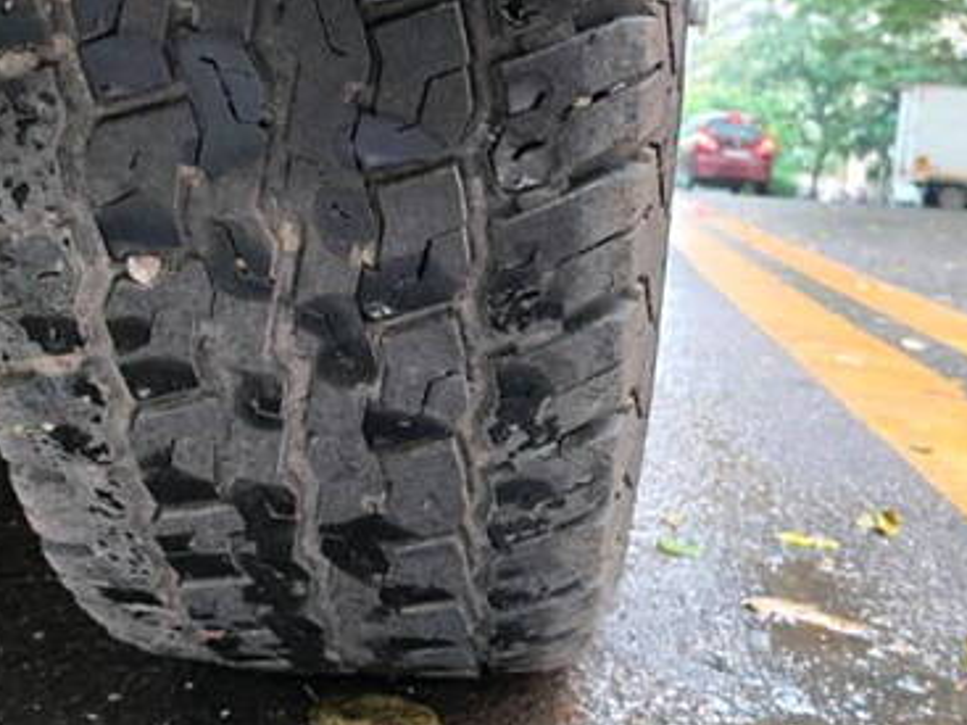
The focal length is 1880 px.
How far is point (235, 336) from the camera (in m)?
1.052
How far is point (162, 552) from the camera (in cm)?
107.6
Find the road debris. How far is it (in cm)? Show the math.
Position in the image: (804, 615)
Endpoints: (744, 599), (868, 631)
Apparent size = √((868 − 744)² + (631 − 599)²) = 128 px
True size ≈ 8.0 cm
Depth = focal length × true size ÷ apparent size = 1880 × 8.0 ÷ 128 = 117.5 cm
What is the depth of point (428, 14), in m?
1.038
